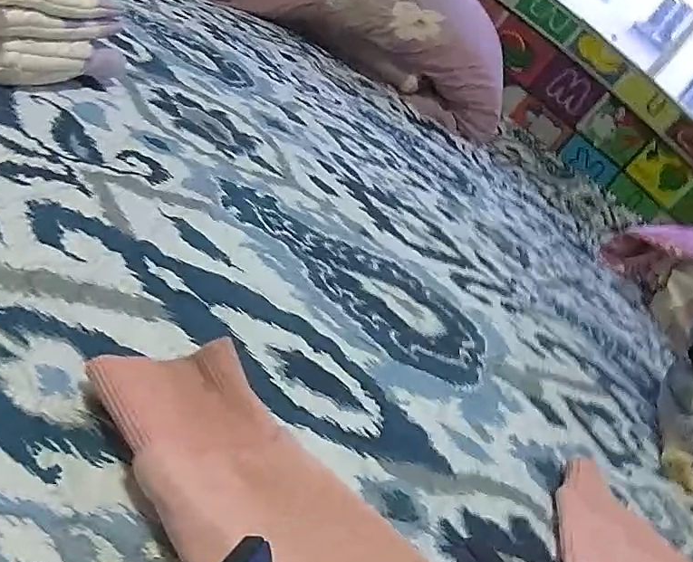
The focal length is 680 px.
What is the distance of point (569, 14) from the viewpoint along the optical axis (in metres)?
1.637

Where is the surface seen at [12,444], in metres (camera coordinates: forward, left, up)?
(0.186, 0.103, -0.047)

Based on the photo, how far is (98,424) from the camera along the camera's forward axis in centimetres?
21.4

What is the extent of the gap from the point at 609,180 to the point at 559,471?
1558 millimetres

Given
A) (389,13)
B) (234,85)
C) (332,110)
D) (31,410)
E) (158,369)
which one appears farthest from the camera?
(389,13)

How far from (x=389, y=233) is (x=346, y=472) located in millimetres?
338

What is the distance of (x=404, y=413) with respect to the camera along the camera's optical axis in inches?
13.32

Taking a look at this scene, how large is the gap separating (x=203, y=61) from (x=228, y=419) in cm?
56.2

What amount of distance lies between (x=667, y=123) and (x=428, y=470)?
5.508 feet

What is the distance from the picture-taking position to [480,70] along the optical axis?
1.268m

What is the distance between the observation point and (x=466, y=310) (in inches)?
20.56

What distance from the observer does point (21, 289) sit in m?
0.243

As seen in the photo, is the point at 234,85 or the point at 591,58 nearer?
the point at 234,85

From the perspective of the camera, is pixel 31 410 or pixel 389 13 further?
pixel 389 13

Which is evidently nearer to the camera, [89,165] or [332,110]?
[89,165]

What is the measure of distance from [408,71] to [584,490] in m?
1.015

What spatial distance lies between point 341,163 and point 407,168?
0.185m

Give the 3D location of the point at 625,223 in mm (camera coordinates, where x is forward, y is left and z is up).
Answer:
(1725, -747, 176)

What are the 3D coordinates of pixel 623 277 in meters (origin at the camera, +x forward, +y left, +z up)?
(1.309, -0.564, 0.021)

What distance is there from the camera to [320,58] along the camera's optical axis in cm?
113.9

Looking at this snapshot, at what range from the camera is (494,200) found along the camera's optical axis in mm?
1031

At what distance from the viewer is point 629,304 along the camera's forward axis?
3.607 ft

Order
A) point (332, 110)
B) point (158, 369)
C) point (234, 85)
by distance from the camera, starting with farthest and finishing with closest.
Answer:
point (332, 110), point (234, 85), point (158, 369)
